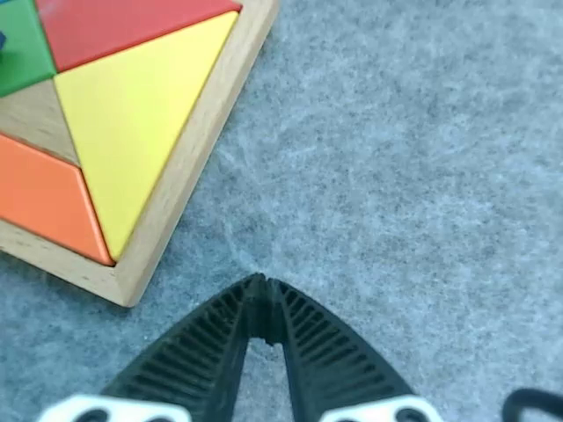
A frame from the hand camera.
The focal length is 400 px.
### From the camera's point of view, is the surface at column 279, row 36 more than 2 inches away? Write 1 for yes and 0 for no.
1

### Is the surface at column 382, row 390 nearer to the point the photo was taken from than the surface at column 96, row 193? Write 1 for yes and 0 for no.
1

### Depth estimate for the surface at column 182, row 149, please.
5.3 inches

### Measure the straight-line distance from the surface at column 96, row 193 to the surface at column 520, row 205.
5.7 inches

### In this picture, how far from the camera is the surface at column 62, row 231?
5.1 inches

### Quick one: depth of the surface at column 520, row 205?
5.5 inches

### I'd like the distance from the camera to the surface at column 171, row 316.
5.3 inches

